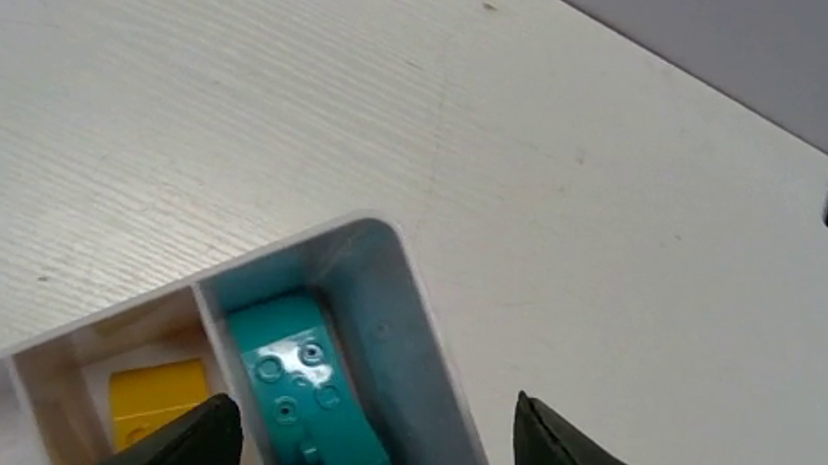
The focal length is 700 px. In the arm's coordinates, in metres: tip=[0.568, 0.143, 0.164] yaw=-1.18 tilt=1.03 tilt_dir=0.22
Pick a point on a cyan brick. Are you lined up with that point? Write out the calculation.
Cyan brick: pixel (314, 414)
Spot straight below the gripper: (339, 414)
Gap right in the image ~ -0.006 m
Gap up in the image ~ 0.000 m
Image right, in the arm's axes = (cos(yaw), sin(yaw)) = (cos(-1.18), sin(-1.18)) = (0.381, -0.925)
Image up, in the arm's axes = (-sin(yaw), cos(yaw)) = (0.925, 0.381)
Move = gap right * image right + gap up * image up = -0.006 * (0.381, -0.925) + 0.000 * (0.925, 0.381) = (-0.002, 0.006) m
Target = tip + move = (0.568, 0.143) + (-0.002, 0.006) = (0.566, 0.149) m
Length of the move = sqrt((-0.002)**2 + 0.006**2) = 0.006 m
Lined up (within 0.02 m)? 0.006 < 0.02, so yes
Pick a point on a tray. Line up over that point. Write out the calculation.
Tray: pixel (450, 432)
Spot straight below the gripper: (339, 414)
Gap right in the image ~ 0.023 m
Gap up in the image ~ -0.004 m
Image right, in the arm's axes = (cos(yaw), sin(yaw)) = (cos(-1.18), sin(-1.18)) = (0.381, -0.925)
Image up, in the arm's axes = (-sin(yaw), cos(yaw)) = (0.925, 0.381)
Move = gap right * image right + gap up * image up = 0.023 * (0.381, -0.925) + (-0.004) * (0.925, 0.381) = (0.005, -0.023) m
Target = tip + move = (0.568, 0.143) + (0.005, -0.023) = (0.573, 0.120) m
Length of the move = sqrt(0.005**2 + (-0.023)**2) = 0.024 m
Already lined up (within 0.02 m)? 0.024 >= 0.02, so no
